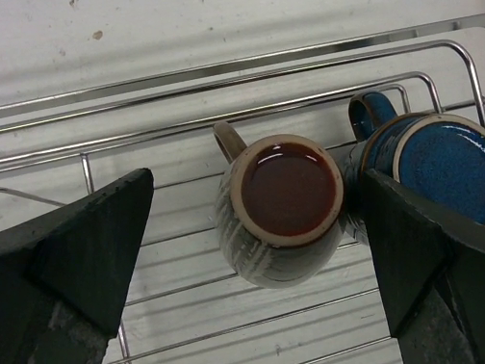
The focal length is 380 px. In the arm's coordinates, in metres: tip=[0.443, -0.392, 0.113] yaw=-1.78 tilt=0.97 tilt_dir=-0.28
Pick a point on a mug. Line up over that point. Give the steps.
Mug: pixel (281, 191)
Going straight down, the gripper lands at: (252, 197)
Gap right in the picture ≈ 0.010 m
Gap up in the picture ≈ 0.003 m
Picture right, in the arm's axes = (cos(yaw), sin(yaw)) = (cos(-1.78), sin(-1.78)) = (-0.208, -0.978)
Picture up, in the arm's axes = (-sin(yaw), cos(yaw)) = (0.978, -0.208)
Move = gap right × picture right + gap up × picture up = 0.010 × (-0.208, -0.978) + 0.003 × (0.978, -0.208) = (0.001, -0.010) m
Goal = tip + move = (0.443, -0.392) + (0.001, -0.010) = (0.444, -0.402) m
Length of the move = √(0.001² + (-0.010)²) = 0.010 m
Lined up before moving (within 0.02 m)? 0.010 < 0.02, so yes
